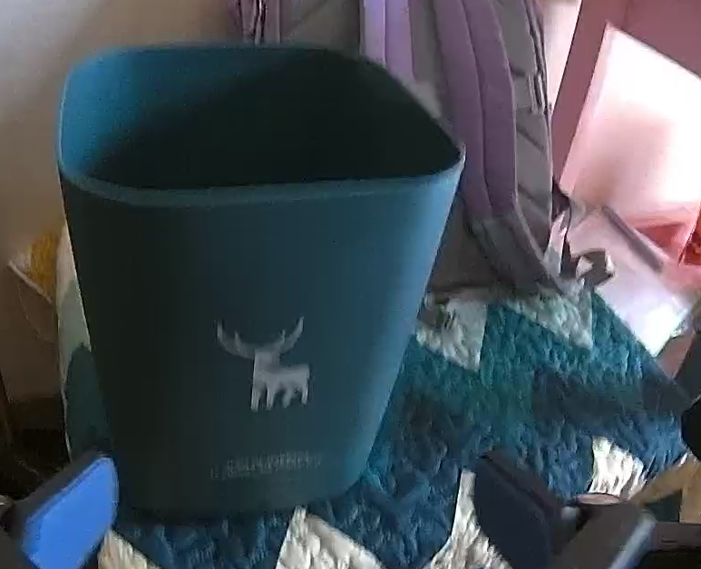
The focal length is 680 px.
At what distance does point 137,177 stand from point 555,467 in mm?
434

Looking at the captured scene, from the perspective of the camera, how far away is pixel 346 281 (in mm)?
353

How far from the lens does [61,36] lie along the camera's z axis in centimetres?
63.9

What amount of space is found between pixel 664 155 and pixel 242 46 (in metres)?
0.924

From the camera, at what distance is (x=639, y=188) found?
115.3 centimetres

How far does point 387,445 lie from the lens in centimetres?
57.0

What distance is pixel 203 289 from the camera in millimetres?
328

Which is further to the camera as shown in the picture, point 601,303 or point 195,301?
point 601,303

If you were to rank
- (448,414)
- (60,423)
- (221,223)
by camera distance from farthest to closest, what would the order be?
(60,423)
(448,414)
(221,223)

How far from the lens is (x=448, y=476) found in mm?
552

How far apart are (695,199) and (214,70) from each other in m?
1.083

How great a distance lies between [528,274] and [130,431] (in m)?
0.475

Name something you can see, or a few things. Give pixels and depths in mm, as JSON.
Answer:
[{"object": "teal-and-cream quilt", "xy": [392, 531], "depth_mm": 503}, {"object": "teal bin", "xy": [260, 277], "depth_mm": 332}]

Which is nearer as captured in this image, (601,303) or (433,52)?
(433,52)

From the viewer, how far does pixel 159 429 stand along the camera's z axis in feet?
1.313

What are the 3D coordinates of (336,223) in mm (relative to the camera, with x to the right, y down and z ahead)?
(-6, -29, 325)

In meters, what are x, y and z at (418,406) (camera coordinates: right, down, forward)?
(0.063, 0.111, 0.611)

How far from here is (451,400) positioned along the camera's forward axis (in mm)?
621
